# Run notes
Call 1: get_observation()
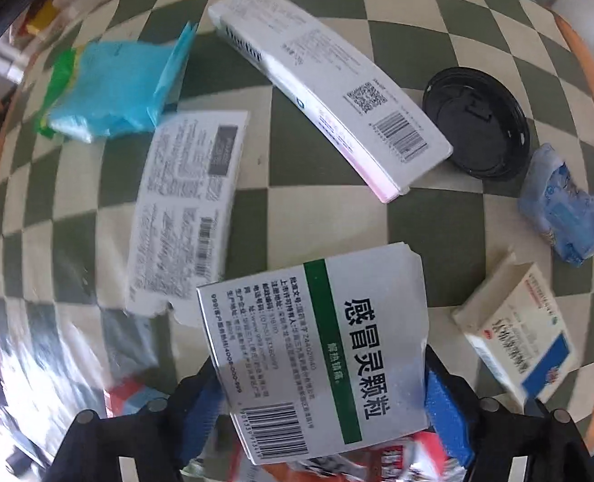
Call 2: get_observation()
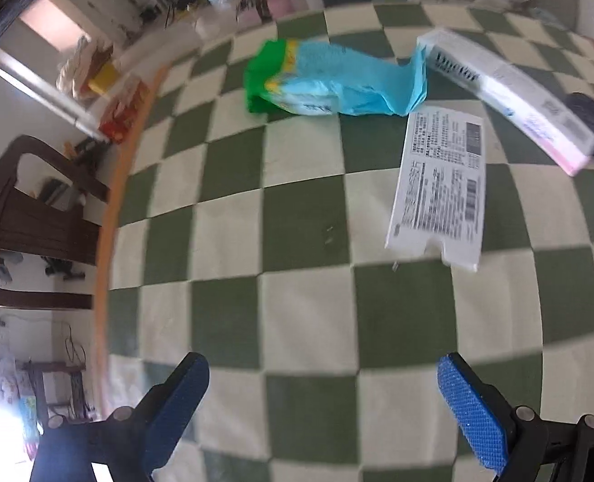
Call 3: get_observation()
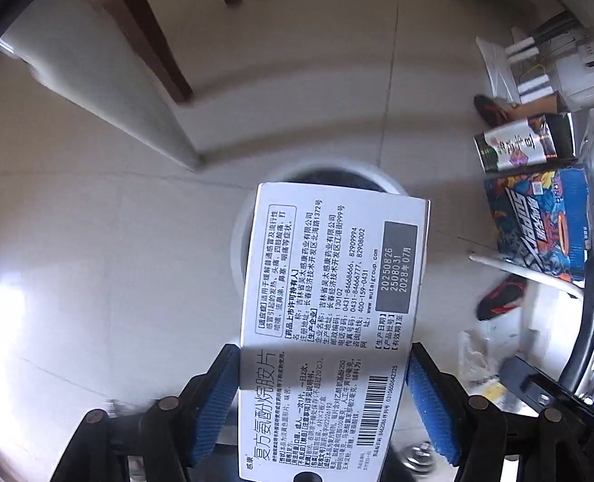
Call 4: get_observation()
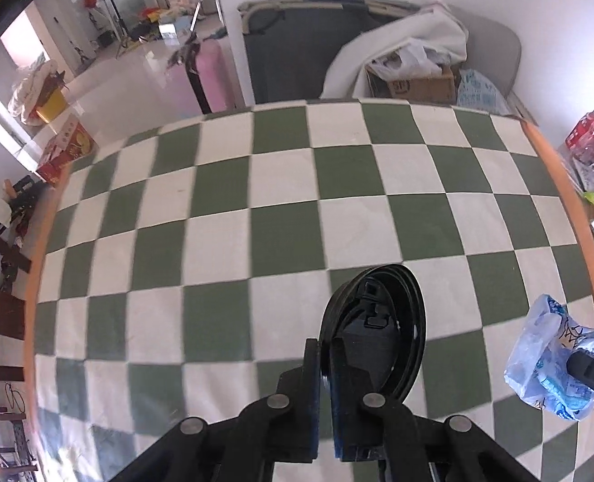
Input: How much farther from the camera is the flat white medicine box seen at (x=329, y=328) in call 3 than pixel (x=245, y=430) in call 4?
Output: 42 mm
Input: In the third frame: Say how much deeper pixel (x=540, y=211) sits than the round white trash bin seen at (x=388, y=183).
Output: About 124 mm
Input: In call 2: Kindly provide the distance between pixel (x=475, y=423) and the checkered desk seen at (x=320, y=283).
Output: About 149 mm
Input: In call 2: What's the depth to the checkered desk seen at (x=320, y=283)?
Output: About 200 mm
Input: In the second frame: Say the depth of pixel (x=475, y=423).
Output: About 59 mm
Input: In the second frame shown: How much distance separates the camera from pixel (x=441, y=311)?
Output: About 167 mm
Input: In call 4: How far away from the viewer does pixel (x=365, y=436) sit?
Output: About 59 mm
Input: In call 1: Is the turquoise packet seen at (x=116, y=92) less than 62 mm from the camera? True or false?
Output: False
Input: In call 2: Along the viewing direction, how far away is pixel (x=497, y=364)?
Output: About 141 mm
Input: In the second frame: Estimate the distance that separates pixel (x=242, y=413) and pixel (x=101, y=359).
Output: About 208 mm
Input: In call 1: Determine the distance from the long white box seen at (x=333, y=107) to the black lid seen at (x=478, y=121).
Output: About 103 mm
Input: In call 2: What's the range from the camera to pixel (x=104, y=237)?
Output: About 307 mm
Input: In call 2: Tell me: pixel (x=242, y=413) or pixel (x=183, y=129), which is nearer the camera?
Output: Pixel (x=242, y=413)
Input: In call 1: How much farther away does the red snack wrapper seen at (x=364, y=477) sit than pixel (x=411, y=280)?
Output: About 39 mm
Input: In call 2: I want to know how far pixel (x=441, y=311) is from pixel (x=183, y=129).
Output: About 343 mm
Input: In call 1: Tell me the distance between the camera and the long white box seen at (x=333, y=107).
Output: About 127 mm
